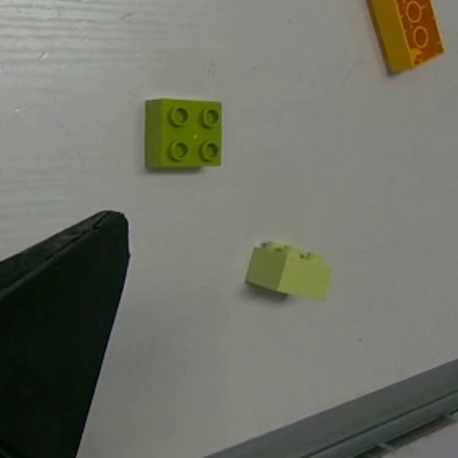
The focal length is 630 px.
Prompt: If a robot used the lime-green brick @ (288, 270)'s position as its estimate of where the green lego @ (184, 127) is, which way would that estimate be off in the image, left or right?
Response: right

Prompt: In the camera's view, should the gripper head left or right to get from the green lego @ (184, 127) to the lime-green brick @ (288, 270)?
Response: right

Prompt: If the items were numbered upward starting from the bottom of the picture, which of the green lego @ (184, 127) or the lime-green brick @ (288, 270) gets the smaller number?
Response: the lime-green brick

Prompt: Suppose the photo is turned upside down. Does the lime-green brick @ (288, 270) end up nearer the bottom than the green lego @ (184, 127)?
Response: no

